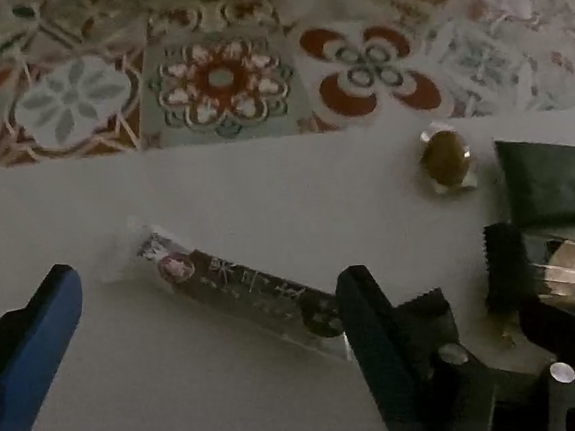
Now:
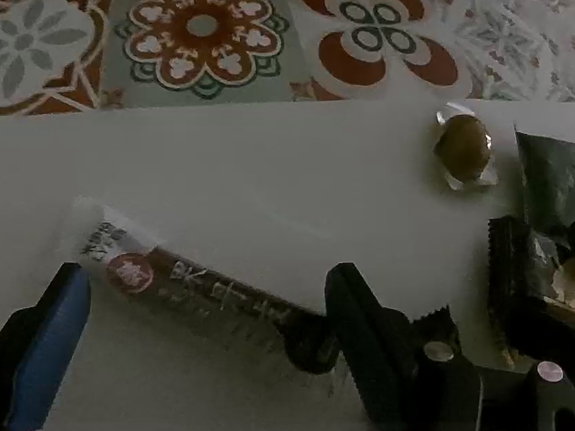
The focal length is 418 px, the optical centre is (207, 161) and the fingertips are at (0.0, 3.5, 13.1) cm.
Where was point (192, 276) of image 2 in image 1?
[226, 268]
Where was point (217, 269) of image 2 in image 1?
[244, 264]
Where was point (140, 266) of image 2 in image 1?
[183, 262]
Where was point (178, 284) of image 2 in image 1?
[215, 274]
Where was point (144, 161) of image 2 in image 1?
[181, 188]
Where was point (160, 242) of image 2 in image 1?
[198, 247]
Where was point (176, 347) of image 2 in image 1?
[212, 325]
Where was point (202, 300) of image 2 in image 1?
[234, 285]
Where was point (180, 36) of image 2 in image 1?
[204, 88]
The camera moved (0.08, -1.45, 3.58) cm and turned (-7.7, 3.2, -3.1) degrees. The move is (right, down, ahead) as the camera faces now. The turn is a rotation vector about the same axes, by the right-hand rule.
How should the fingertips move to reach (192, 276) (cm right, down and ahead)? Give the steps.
Match in image 1: (226, 268)
Lens distortion: small
Without the rotation = (226, 268) rotated by (7.7, -3.2, 3.1) degrees = (198, 210)
Shift in y = 210 - 276 = -66 px
Pixels from centre = 210 - 161 = 49 px
Depth = (focal length * move down - pixels from centre * move ahead) / shift = (418 * (-1.45) - 49 * 3.58) / (-66) = (-606.1 - 175.42) / (-66) = -781.52 / (-66) = 11.8 cm
Right of the camera = (x - centre x) * depth / focal length = (192 - 207) * 11.8 / 418 = -0.4 cm
Down from the camera = (y - centre y) * depth / focal length = (276 - 161) * 11.8 / 418 = 3.2 cm
Offset = (right, down, depth) - fingertips = (-0.4, 3.2, 11.8) - (0.0, 3.5, 13.1) = (-0.4, -0.3, -1.3) cm
Would the fingertips close on that exact spot? yes
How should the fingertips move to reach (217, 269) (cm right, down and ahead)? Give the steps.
Match in image 1: (244, 264)
Lens distortion: small
Without the rotation = (244, 264) rotated by (7.7, -3.2, 3.1) degrees = (216, 207)
Shift in y = 207 - 269 = -62 px
Pixels from centre = 207 - 161 = 46 px
Depth = (focal length * move down - pixels from centre * move ahead) / shift = (418 * (-1.45) - 46 * 3.58) / (-62) = (-606.1 - 164.68) / (-62) = -770.78 / (-62) = 12.4 cm
Right of the camera = (x - centre x) * depth / focal length = (217 - 207) * 12.4 / 418 = 0.3 cm
Down from the camera = (y - centre y) * depth / focal length = (269 - 161) * 12.4 / 418 = 3.2 cm
Offset = (right, down, depth) - fingertips = (0.3, 3.2, 12.4) - (0.0, 3.5, 13.1) = (0.3, -0.3, -0.7) cm
Would the fingertips close on that exact spot? yes
